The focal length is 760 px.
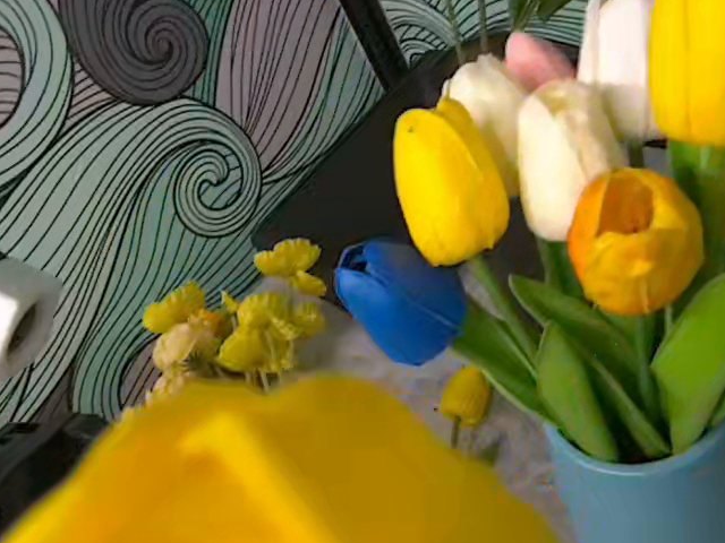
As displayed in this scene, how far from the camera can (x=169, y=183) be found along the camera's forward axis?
2.554ft

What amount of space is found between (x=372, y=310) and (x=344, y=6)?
69.4cm

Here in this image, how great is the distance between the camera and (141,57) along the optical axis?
734mm

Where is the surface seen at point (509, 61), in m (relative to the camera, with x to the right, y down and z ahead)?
(0.052, -0.068, 0.268)

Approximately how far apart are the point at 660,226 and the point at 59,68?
2.064 feet

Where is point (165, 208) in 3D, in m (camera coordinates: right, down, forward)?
(-0.199, -0.060, 0.783)

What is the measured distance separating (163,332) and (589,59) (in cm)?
51.4

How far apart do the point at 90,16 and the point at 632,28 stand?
0.589 m

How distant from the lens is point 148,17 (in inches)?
28.76

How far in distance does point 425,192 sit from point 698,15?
8.2 centimetres

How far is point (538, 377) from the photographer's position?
0.254 m

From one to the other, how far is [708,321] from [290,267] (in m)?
0.490

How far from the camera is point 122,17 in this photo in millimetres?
715

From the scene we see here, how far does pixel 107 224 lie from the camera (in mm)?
746

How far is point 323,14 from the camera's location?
852mm

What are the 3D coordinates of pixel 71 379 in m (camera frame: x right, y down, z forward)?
(-0.286, 0.100, 0.757)

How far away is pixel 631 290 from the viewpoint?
0.620 feet

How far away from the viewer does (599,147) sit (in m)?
0.210
